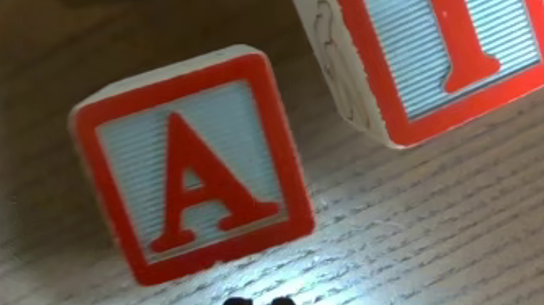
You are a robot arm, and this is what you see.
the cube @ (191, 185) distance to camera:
78 millimetres
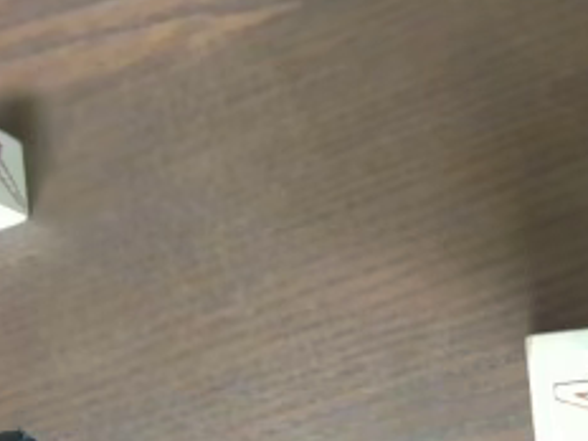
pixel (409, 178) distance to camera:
258 millimetres
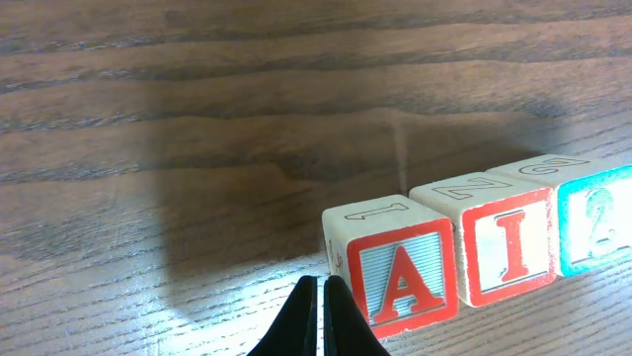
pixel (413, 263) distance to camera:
83 millimetres
